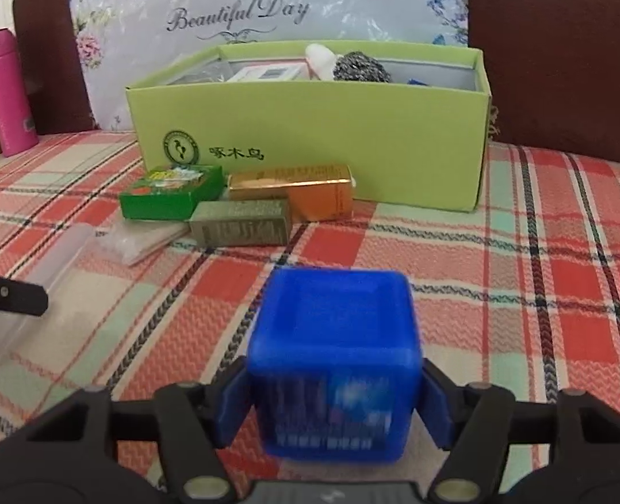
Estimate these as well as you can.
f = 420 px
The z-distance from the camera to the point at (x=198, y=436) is 7.2 cm.
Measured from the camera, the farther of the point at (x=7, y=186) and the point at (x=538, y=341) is the point at (x=7, y=186).
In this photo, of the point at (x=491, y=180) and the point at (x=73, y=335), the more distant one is the point at (x=491, y=180).
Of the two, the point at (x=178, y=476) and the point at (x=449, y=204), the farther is the point at (x=449, y=204).
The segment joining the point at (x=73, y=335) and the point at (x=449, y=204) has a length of 25.3 cm.
